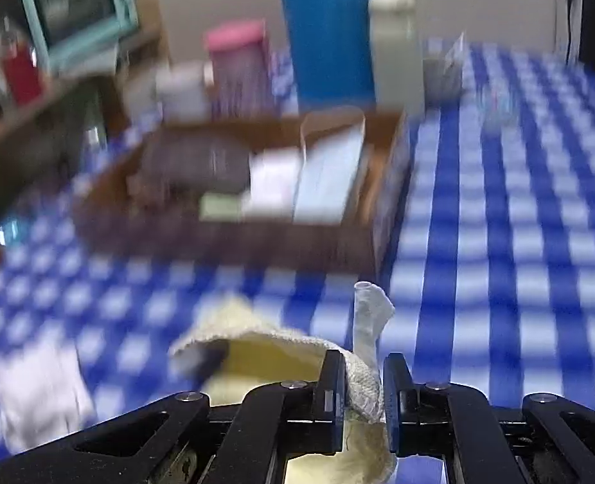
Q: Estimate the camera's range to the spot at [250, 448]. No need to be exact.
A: about 3 inches
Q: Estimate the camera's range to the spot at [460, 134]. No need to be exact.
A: about 23 inches
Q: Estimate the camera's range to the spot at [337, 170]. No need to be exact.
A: about 19 inches
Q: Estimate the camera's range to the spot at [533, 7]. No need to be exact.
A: about 43 inches
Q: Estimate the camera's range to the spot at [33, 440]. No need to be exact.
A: about 13 inches
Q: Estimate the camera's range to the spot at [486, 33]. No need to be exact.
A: about 47 inches
